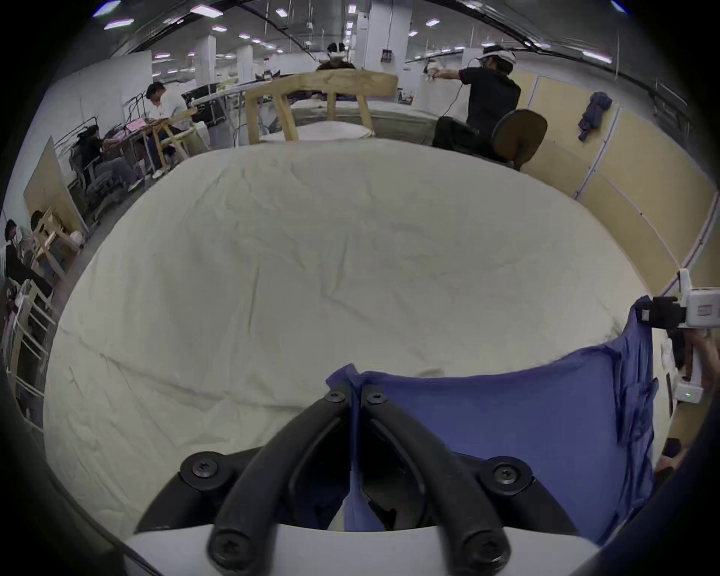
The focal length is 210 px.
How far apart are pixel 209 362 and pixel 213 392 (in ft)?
0.10

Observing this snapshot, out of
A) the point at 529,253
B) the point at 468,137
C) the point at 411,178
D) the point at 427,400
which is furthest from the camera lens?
the point at 468,137

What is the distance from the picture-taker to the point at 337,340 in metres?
0.19

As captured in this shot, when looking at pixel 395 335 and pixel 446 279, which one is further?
pixel 446 279

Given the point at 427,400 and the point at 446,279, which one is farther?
the point at 446,279

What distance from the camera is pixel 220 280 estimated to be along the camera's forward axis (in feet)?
0.71

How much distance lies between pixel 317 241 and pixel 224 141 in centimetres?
360.4

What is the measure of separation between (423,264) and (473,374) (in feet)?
0.46

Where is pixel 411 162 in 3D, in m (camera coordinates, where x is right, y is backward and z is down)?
(0.130, -0.474, -0.324)

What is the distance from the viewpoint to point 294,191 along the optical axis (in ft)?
1.11

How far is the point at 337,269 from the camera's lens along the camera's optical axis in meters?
0.24

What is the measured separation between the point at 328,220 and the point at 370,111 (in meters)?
1.46

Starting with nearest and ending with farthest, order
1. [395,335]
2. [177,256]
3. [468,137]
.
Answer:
[395,335]
[177,256]
[468,137]

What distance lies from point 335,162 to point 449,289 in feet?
1.27

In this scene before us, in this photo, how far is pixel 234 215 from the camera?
0.948ft

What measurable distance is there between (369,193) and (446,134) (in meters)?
1.39

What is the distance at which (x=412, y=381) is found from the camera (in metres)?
0.17

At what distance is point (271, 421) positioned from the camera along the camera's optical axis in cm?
14.1

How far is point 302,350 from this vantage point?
0.18m

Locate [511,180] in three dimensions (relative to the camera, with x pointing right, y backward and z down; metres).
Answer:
(0.512, -0.545, -0.370)

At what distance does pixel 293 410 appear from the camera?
14.8 cm

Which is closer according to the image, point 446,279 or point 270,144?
point 446,279

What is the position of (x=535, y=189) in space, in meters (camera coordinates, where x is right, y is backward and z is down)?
(0.645, -0.555, -0.365)
